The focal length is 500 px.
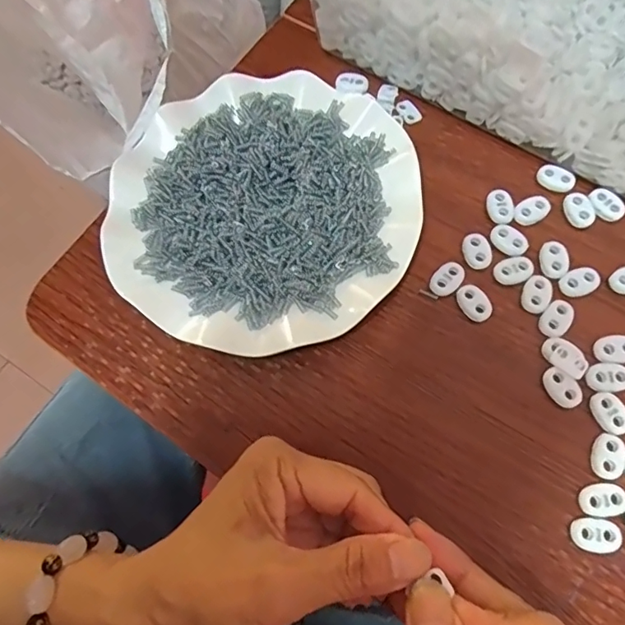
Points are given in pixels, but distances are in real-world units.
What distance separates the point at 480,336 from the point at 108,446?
303mm

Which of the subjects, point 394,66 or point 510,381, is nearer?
point 510,381

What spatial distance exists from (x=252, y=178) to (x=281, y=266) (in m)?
0.063

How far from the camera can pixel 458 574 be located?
7.85 inches

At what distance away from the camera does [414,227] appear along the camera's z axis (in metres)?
0.284

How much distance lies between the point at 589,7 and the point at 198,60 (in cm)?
31.3

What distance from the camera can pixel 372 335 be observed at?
294mm

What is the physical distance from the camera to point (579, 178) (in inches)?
12.22

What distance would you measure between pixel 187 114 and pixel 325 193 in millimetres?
108

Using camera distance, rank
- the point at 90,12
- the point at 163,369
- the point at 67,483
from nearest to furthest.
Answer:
the point at 163,369
the point at 67,483
the point at 90,12

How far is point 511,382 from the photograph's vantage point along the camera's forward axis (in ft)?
0.907

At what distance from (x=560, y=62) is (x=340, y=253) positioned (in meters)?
0.185

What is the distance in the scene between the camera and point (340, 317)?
0.276 metres

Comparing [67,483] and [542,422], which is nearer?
[542,422]

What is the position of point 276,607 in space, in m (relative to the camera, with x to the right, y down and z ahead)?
(-0.013, 0.105, 0.178)

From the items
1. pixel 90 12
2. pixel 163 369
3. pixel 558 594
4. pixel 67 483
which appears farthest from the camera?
pixel 90 12

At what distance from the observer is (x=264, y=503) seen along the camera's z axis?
20.3 cm

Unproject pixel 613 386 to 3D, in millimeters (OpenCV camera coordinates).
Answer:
(161, 40, 267)

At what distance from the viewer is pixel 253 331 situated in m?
0.278

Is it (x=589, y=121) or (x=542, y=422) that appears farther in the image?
(x=589, y=121)

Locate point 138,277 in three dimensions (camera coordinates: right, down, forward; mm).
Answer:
(-100, -20, 289)

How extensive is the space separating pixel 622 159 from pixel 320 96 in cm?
18.7

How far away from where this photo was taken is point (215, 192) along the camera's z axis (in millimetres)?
308
